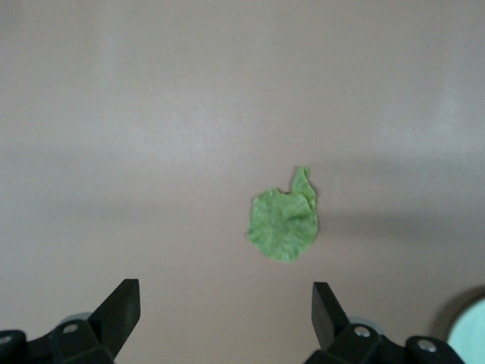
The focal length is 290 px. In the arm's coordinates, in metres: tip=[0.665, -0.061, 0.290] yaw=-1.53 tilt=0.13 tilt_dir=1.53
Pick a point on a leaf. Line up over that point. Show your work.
Leaf: pixel (283, 224)
Going straight down, the gripper lands at: (263, 210)
Offset right in the image ≈ 0.032 m
Offset up in the image ≈ -0.022 m
Image right, in the arm's axes = (cos(yaw), sin(yaw)) = (cos(-1.53), sin(-1.53)) = (0.041, -0.999)
Image up, in the arm's axes = (-sin(yaw), cos(yaw)) = (0.999, 0.041)
Move = offset right × image right + offset up × image up = 0.032 × (0.041, -0.999) + (-0.022) × (0.999, 0.041) = (-0.021, -0.033) m
Goal = tip + move = (0.665, -0.061) + (-0.021, -0.033) = (0.644, -0.094) m
Distance to move = √((-0.021)² + (-0.033)²) = 0.039 m
Lined up before moving (within 0.02 m)? 0.039 ≥ 0.02, so no
